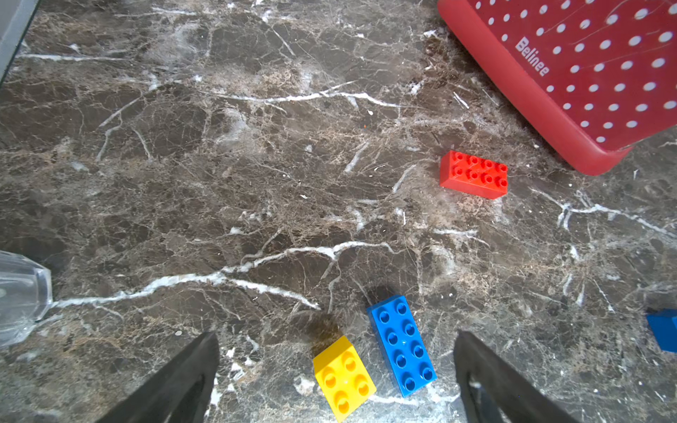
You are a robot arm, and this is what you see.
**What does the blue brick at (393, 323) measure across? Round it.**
3 centimetres

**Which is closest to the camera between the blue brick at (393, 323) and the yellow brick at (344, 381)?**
the yellow brick

